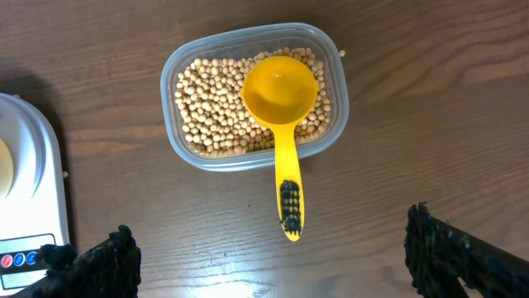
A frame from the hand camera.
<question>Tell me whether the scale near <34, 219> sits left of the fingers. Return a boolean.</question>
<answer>true</answer>
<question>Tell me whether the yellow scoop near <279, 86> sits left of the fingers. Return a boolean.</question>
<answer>false</answer>
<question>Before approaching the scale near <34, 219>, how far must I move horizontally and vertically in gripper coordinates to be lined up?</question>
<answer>left: 24.5 cm, down: 11.7 cm</answer>
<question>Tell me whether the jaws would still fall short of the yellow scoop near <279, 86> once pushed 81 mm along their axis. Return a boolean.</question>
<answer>true</answer>
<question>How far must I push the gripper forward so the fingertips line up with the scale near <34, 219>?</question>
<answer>15.3 cm</answer>
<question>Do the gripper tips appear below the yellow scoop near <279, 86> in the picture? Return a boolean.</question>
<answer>true</answer>
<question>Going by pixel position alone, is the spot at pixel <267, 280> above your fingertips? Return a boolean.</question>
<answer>false</answer>
